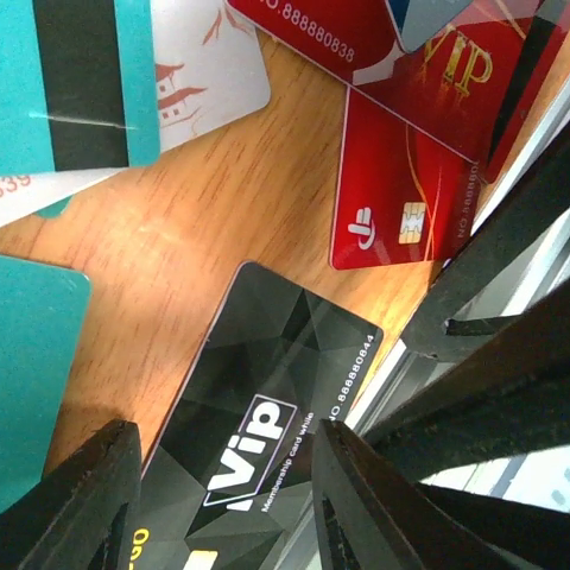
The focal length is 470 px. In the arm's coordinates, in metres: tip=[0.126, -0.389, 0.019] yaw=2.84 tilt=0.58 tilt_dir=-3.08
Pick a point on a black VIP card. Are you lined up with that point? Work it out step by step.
Black VIP card: pixel (283, 361)
Spot straight below the gripper: (200, 420)
Gap right in the picture ≈ 0.023 m
Gap up in the picture ≈ 0.009 m
Picture right, in the arm's axes = (cos(yaw), sin(yaw)) = (cos(2.84), sin(2.84)) = (-0.955, 0.297)
Picture up, in the arm's axes = (-sin(yaw), cos(yaw)) = (-0.297, -0.955)
Move = gap right × picture right + gap up × picture up = 0.023 × (-0.955, 0.297) + 0.009 × (-0.297, -0.955) = (-0.025, -0.002) m
Goal = tip + move = (0.126, -0.389) + (-0.025, -0.002) = (0.101, -0.391) m
Distance to move = √((-0.025)² + (-0.002)²) = 0.025 m
Lined up (within 0.02 m)? 0.025 ≥ 0.02, so no
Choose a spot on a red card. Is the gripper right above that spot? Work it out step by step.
Red card: pixel (407, 190)
Spot straight below the gripper: (200, 420)
Gap right in the picture ≈ 0.061 m
Gap up in the picture ≈ 0.049 m
Picture right, in the arm's axes = (cos(yaw), sin(yaw)) = (cos(2.84), sin(2.84)) = (-0.955, 0.297)
Picture up, in the arm's axes = (-sin(yaw), cos(yaw)) = (-0.297, -0.955)
Move = gap right × picture right + gap up × picture up = 0.061 × (-0.955, 0.297) + 0.049 × (-0.297, -0.955) = (-0.073, -0.029) m
Goal = tip + move = (0.126, -0.389) + (-0.073, -0.029) = (0.053, -0.418) m
Distance to move = √((-0.073)² + (-0.029)²) = 0.079 m
Lined up (within 0.02 m)? 0.079 ≥ 0.02, so no
